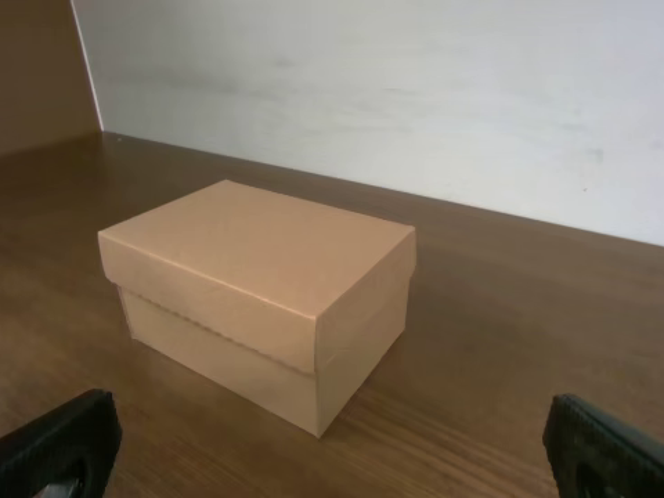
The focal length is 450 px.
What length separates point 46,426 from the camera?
0.07m

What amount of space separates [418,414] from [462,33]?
46.0 centimetres

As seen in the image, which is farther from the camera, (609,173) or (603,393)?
(609,173)

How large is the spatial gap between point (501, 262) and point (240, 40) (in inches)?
21.21

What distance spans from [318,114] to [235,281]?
491 millimetres

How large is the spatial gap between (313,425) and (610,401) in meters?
0.21

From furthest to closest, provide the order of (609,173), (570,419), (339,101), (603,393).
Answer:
1. (339,101)
2. (609,173)
3. (603,393)
4. (570,419)

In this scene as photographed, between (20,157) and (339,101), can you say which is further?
(20,157)

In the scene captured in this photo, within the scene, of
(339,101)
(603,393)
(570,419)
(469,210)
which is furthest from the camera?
(339,101)

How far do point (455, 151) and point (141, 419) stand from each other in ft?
1.63

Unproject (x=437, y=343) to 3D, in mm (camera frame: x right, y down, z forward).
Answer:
(89, 79, 376)

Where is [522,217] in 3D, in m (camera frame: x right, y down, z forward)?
(0.254, -0.041, 0.596)

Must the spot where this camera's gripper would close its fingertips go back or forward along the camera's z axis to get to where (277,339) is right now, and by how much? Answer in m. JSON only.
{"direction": "forward", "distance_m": 0.172}

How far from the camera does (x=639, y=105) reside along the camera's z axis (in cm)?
48.6

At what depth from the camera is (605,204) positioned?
543mm

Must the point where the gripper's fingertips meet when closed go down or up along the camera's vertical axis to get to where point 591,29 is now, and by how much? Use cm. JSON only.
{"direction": "up", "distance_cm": 27.2}

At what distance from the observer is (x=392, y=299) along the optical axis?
33.9 centimetres

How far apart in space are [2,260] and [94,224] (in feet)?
0.36

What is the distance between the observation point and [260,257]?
11.67 inches

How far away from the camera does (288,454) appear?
28.3cm

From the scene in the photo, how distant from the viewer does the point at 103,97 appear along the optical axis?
0.97 meters

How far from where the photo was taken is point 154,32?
81.5 cm

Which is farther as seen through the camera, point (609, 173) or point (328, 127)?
point (328, 127)

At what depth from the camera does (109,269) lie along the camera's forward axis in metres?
0.34

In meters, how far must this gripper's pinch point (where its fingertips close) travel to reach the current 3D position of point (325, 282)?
0.18

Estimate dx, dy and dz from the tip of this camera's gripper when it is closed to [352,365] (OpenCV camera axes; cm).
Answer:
(1.4, 4.6, 21.4)

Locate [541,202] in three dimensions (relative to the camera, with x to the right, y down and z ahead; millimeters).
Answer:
(273, -60, 582)
